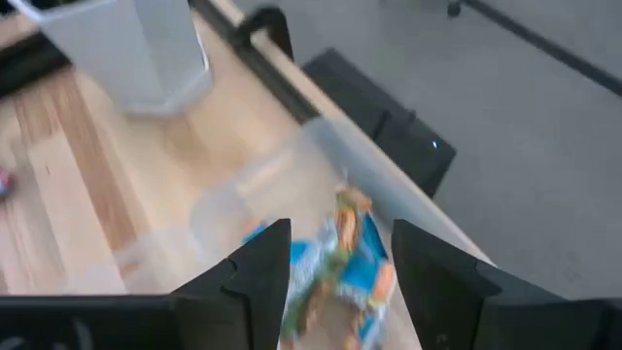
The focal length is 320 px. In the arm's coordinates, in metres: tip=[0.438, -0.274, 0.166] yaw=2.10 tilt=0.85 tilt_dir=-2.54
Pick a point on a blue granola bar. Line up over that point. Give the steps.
Blue granola bar: at (361, 275)
Spot straight below the gripper: (342, 289)
Error right in the picture ≈ 0.014 m
Error up in the picture ≈ 0.009 m
Picture right, in the arm's axes = (cos(yaw), sin(yaw)) = (cos(2.10), sin(2.10)) = (-0.505, 0.863)
Picture up, in the arm's axes = (-sin(yaw), cos(yaw)) = (-0.863, -0.505)
Move = error right * picture right + error up * picture up = 0.014 * (-0.505, 0.863) + 0.009 * (-0.863, -0.505) = (-0.015, 0.008) m
Goal = tip + move = (0.438, -0.274) + (-0.015, 0.008) = (0.423, -0.266) m
Length of the move = sqrt((-0.015)^2 + 0.008^2) = 0.017 m
Lined up before the move (within 0.02 m)? 0.017 < 0.02, so yes
